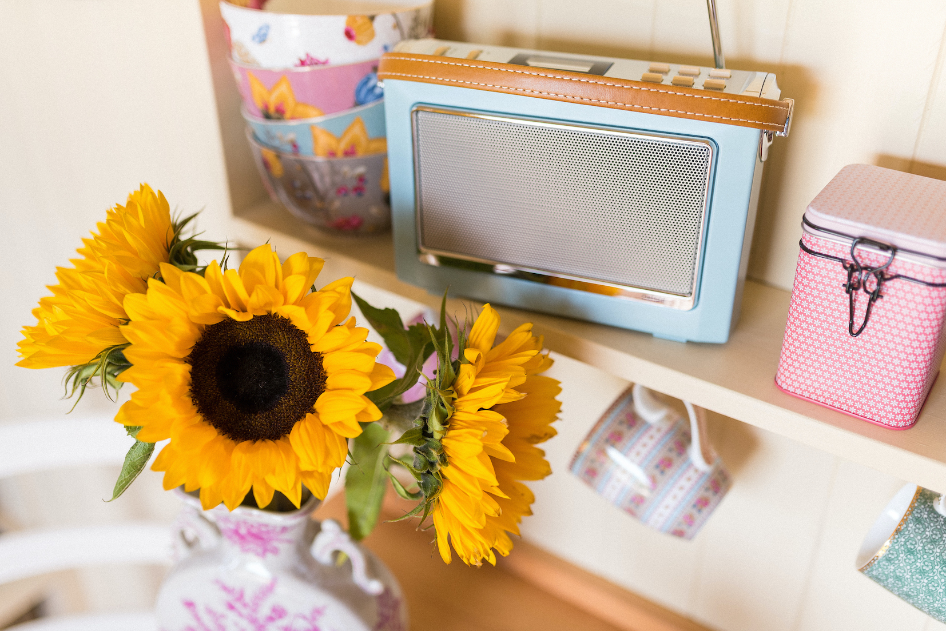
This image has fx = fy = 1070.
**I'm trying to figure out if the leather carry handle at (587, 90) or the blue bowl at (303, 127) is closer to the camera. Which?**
the leather carry handle

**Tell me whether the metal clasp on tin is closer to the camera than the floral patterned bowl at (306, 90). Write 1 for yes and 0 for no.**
1

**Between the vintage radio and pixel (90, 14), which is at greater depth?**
pixel (90, 14)

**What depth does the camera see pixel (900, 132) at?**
756 millimetres

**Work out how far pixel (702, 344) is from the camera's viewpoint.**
792 millimetres

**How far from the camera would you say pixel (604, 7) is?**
839 millimetres

